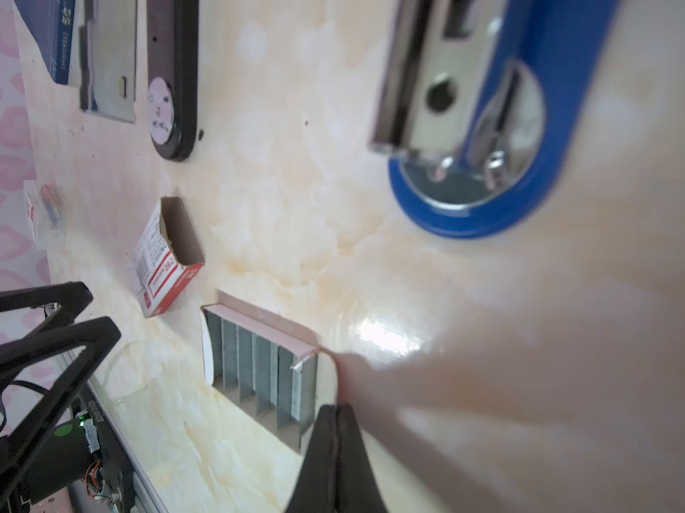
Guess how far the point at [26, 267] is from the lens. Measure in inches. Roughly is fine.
19 inches
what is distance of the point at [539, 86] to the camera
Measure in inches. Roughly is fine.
2 inches
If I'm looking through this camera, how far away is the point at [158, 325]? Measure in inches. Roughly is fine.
8 inches
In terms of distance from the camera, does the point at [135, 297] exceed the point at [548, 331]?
yes
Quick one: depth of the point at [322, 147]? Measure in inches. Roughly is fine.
4 inches
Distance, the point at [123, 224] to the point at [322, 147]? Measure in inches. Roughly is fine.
8 inches
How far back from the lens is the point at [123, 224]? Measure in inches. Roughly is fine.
9 inches
